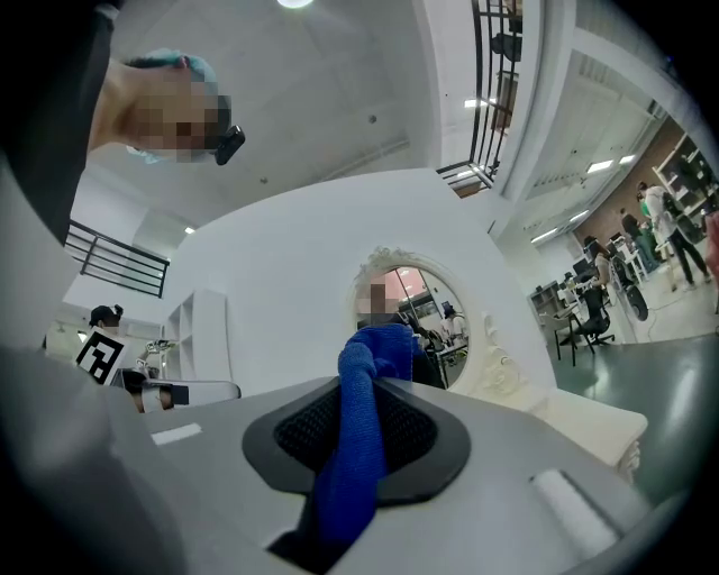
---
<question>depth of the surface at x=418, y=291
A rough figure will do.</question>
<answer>72 cm</answer>
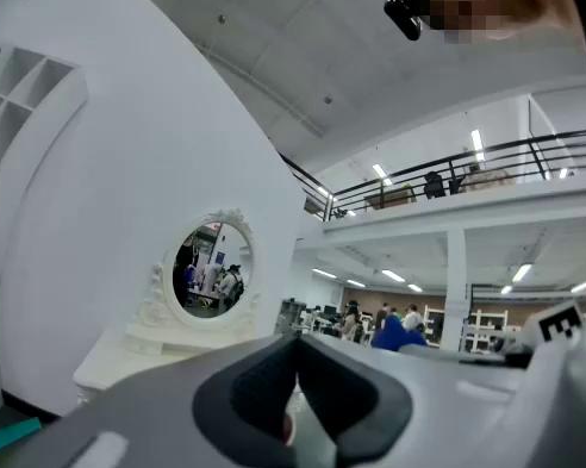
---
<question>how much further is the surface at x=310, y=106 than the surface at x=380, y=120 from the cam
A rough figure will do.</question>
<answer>59 cm</answer>
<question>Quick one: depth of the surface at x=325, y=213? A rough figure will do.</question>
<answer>417 cm</answer>
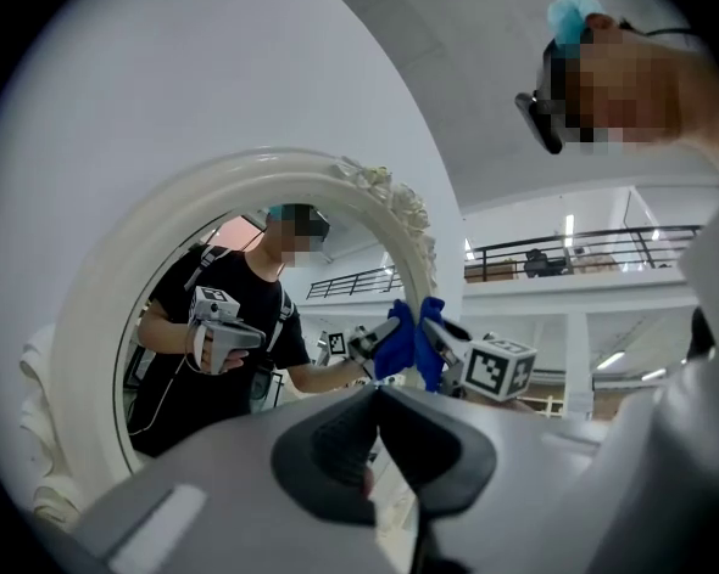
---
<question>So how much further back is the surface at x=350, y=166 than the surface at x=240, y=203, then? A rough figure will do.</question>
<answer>7 cm</answer>
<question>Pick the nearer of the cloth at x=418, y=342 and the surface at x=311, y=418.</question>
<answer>the surface at x=311, y=418</answer>
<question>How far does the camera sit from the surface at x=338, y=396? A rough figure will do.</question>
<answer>9 cm</answer>
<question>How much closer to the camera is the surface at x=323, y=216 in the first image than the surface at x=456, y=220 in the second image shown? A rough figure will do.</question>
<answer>109 cm</answer>
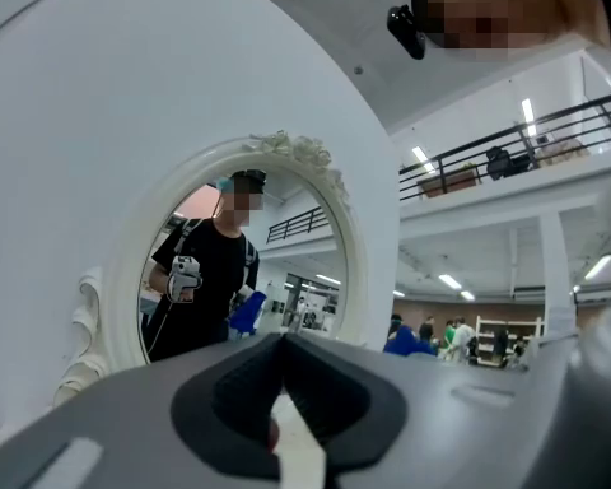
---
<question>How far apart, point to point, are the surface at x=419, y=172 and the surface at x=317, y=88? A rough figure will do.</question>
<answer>324 cm</answer>
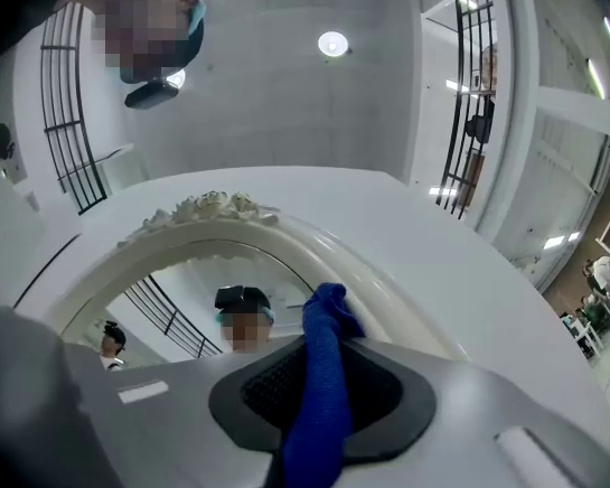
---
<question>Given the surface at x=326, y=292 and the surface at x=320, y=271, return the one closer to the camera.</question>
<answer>the surface at x=326, y=292</answer>
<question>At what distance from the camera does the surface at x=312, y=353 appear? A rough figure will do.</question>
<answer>8 cm</answer>
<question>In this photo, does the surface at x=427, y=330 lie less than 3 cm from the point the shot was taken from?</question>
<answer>no</answer>
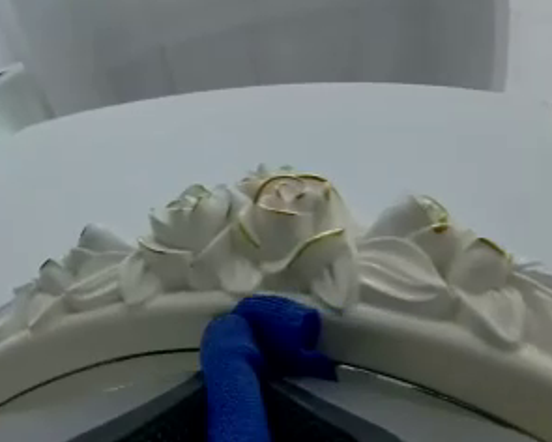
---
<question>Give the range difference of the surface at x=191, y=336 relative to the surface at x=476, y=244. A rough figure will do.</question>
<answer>2 cm</answer>
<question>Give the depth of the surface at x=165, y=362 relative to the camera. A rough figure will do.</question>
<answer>13 cm</answer>
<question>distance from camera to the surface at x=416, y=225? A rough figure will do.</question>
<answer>11 cm</answer>
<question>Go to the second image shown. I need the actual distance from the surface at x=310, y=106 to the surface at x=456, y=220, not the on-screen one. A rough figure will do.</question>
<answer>431 cm</answer>
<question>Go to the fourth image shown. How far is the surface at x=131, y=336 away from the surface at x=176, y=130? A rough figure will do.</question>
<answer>37 cm</answer>
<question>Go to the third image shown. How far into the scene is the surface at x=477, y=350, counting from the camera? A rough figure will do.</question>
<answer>20 cm</answer>
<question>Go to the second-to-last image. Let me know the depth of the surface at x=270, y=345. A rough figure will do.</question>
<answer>9 cm</answer>
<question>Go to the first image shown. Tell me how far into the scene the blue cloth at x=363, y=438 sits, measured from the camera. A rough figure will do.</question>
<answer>7 cm</answer>
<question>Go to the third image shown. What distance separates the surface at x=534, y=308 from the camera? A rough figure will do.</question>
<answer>188 cm</answer>
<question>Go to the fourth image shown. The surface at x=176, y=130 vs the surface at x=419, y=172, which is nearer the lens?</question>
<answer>the surface at x=176, y=130</answer>
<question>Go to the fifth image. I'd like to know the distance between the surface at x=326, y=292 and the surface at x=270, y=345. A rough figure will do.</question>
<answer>5 cm</answer>
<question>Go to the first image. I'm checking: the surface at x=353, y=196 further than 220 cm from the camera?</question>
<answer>no</answer>
